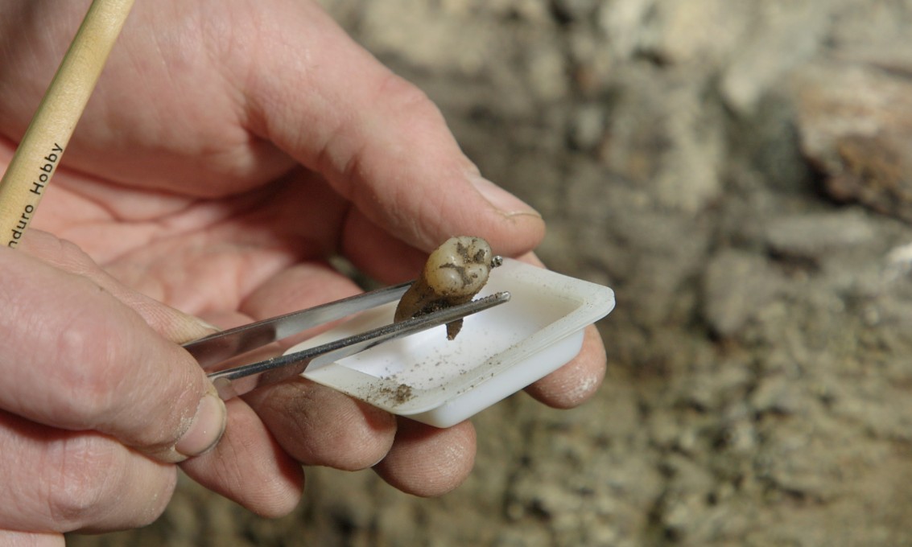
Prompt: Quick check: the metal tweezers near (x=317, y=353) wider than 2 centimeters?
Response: No

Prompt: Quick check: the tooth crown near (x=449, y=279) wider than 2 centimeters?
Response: No

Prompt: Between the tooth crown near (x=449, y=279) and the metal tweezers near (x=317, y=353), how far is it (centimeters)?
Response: About 2.5 centimeters

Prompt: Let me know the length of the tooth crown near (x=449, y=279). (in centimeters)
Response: About 2.0 centimeters

